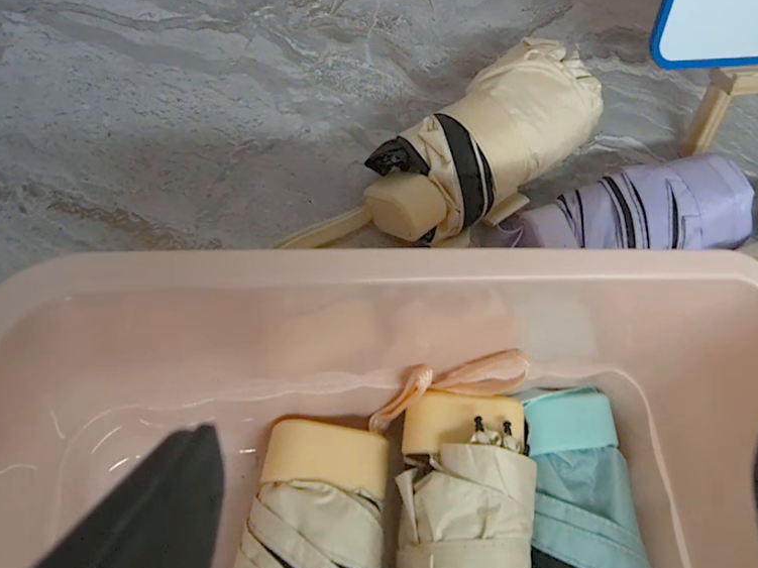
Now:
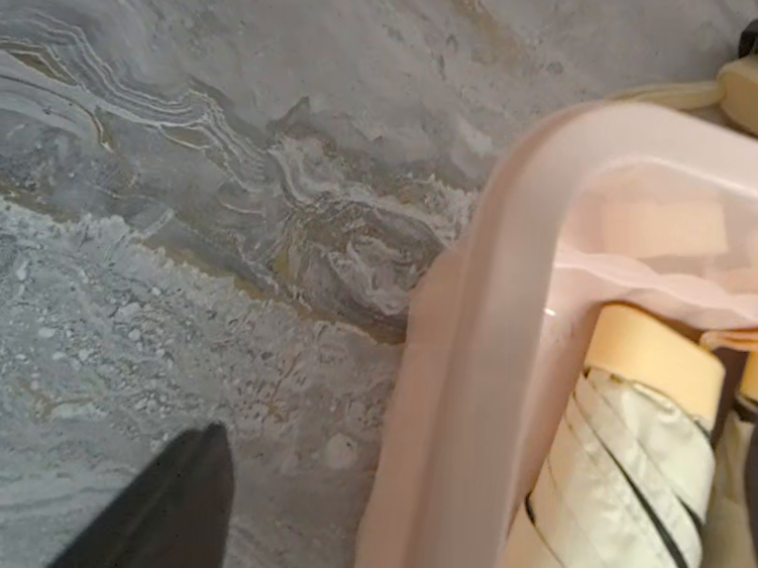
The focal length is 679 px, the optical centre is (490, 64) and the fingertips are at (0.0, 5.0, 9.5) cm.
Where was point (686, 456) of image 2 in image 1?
[344, 526]
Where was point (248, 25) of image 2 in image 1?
out of view
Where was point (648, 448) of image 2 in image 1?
[306, 532]
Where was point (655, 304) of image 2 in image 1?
[313, 407]
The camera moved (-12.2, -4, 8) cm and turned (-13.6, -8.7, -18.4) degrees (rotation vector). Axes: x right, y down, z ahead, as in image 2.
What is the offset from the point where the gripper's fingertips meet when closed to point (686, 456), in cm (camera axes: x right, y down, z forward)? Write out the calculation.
In image 1: (344, 526)
Lens distortion: small
Without the rotation = (344, 526) rotated by (13.6, 8.7, 18.4) degrees = (363, 269)
Shift in x = 363 - 686 = -323 px
Pixels from centre = 363 - 490 = -127 px
Depth = (focal length × move right - pixels from centre × move ahead) / shift = (679 × (-12.2) - (-127) × 8) / (-323) = (-8283.8 - (-1016)) / (-323) = -7267.8 / (-323) = 22.5 cm
Right of the camera ≈ 6.5 cm
Down from the camera ≈ 12.2 cm
Offset = (right, down, depth) - fingertips = (6.5, 12.2, 22.5) - (0.0, 5.0, 9.5) = (6.5, 7.2, 13.0) cm
Would the fingertips close on that exact spot? no
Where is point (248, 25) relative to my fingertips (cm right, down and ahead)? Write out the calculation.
In image 1: out of view, so can't triangulate
Depth by eye ≈ 25.2 cm
Right of the camera = (x - centre x) × depth / focal length = (248 - 490) × 25.2 / 679 = -9.0 cm
Down from the camera = (y - centre y) × depth / focal length = (25 - 64) × 25.2 / 679 = -1.4 cm
Offset = (right, down, depth) - fingertips = (-9.0, -1.4, 25.2) - (0.0, 5.0, 9.5) = (-9.0, -6.4, 15.7) cm
Would the fingertips close on that exact spot? no
